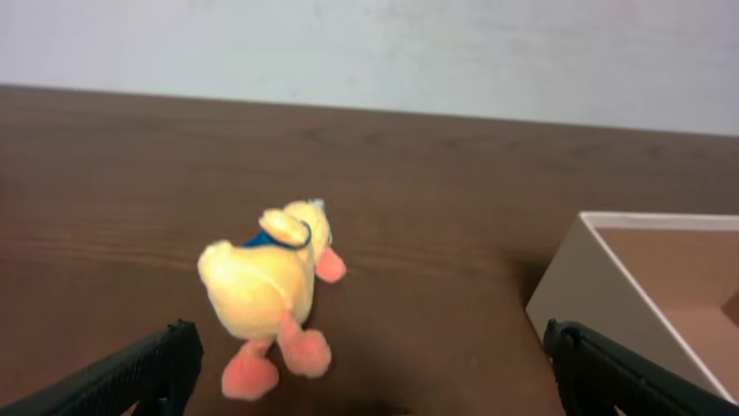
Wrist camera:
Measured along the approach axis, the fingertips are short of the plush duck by 12.1 centimeters.
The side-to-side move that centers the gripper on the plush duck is 7.0 centimeters to the left.
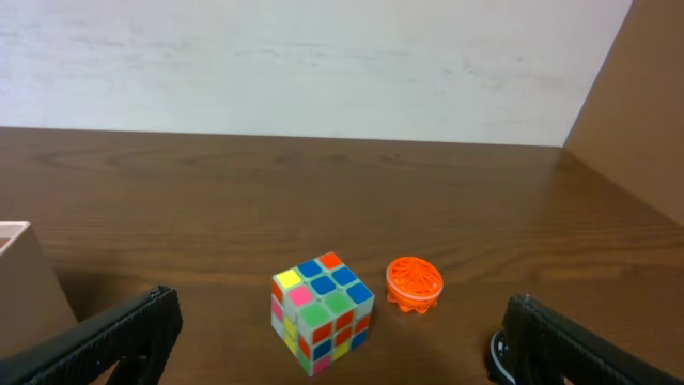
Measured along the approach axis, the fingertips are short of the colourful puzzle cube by 11.7 centimeters.
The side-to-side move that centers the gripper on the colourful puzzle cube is 1.2 centimeters to the left.
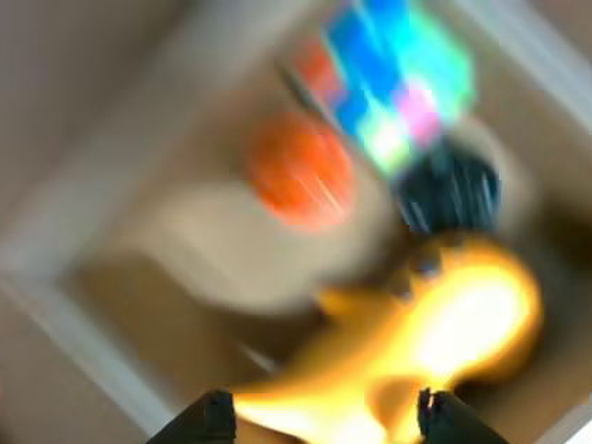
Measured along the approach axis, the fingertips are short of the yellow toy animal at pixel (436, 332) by 8.9 centimeters.
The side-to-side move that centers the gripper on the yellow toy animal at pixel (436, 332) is 4.9 centimeters to the right.
